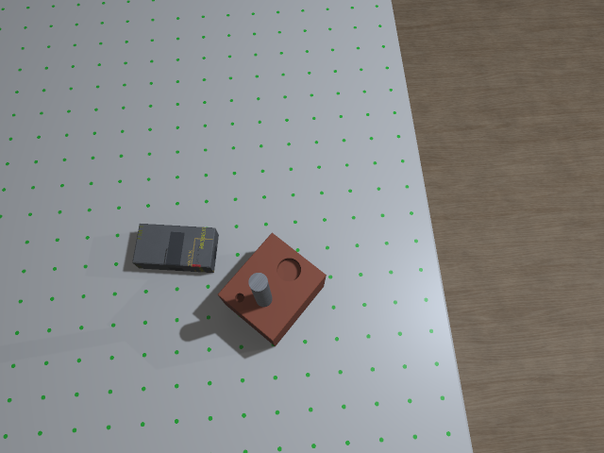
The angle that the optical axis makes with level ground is 71 degrees.
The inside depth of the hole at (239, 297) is 1 cm.
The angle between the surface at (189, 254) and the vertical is 90 degrees.
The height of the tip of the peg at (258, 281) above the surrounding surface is 6 cm.
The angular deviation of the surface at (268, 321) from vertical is 90 degrees.
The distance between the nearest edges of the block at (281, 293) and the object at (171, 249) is 3 cm.
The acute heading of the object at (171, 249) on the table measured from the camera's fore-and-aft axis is 87 degrees.
